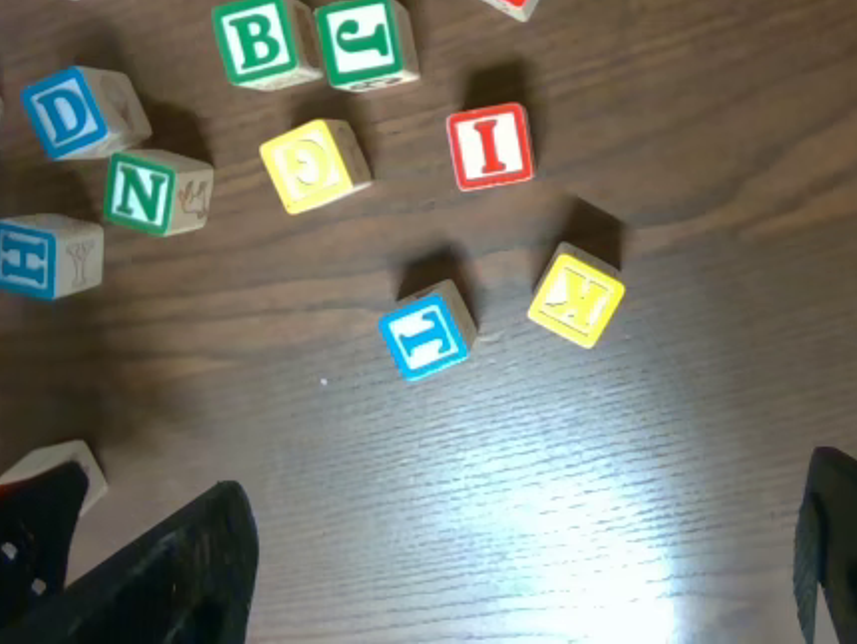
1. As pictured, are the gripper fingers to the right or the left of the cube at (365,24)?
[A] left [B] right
B
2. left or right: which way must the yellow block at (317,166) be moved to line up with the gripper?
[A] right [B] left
A
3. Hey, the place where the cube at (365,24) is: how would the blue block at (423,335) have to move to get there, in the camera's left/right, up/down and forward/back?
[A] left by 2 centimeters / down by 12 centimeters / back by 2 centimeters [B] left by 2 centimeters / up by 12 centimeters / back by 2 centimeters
B
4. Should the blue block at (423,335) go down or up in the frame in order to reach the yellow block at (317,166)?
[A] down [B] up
B
